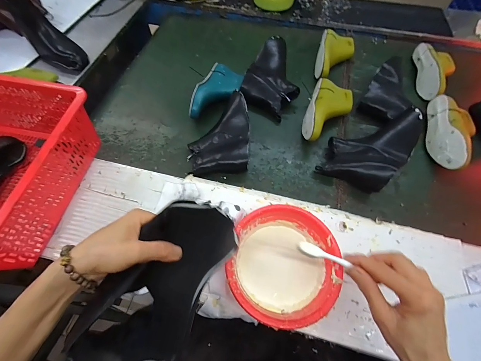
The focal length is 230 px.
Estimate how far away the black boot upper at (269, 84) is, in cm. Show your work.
Edge pixels: (285, 40), (246, 100)
Real size ≈ 21.6 cm
Apparent size = √((285 − 246)² + (100 − 40)²) = 72 px
Distance from the camera = focal length × real size ÷ apparent size = 230 × 21.6 ÷ 72 = 69.0 cm
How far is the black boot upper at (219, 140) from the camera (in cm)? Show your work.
Edge pixels: (235, 91), (235, 173)
Real size ≈ 21.3 cm
Apparent size = 173 − 91 = 82 px
Distance from the camera = focal length × real size ÷ apparent size = 230 × 21.3 ÷ 82 = 59.7 cm
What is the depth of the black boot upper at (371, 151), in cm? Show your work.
Edge pixels: (315, 169), (422, 129)
Real size ≈ 28.4 cm
Apparent size = √((422 − 315)² + (169 − 129)²) = 114 px
Distance from the camera = focal length × real size ÷ apparent size = 230 × 28.4 ÷ 114 = 57.3 cm
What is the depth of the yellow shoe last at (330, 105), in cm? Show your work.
Edge pixels: (329, 79), (307, 140)
Real size ≈ 17.6 cm
Apparent size = √((329 − 307)² + (140 − 79)²) = 65 px
Distance from the camera = focal length × real size ÷ apparent size = 230 × 17.6 ÷ 65 = 62.3 cm
